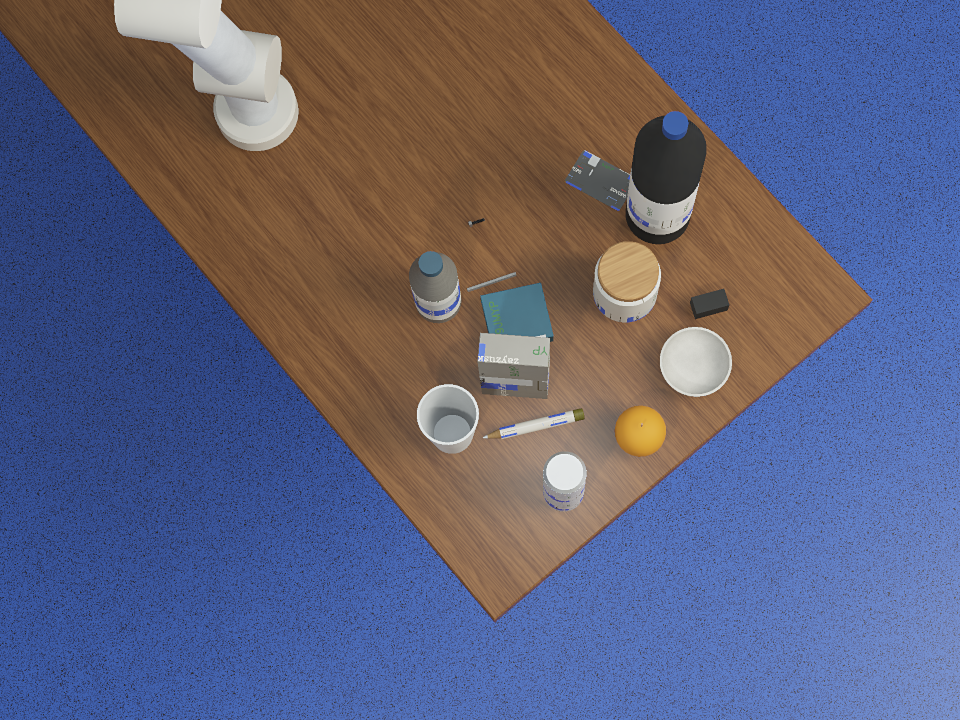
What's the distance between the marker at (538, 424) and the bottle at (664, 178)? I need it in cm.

37

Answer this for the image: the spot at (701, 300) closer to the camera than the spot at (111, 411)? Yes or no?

yes

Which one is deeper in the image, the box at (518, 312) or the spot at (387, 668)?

spot at (387, 668)

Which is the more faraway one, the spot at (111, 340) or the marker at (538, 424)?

spot at (111, 340)

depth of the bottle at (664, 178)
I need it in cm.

204

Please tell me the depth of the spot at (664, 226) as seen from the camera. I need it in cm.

220

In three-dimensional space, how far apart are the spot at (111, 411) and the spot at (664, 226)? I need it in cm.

125

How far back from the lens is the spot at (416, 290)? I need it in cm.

214

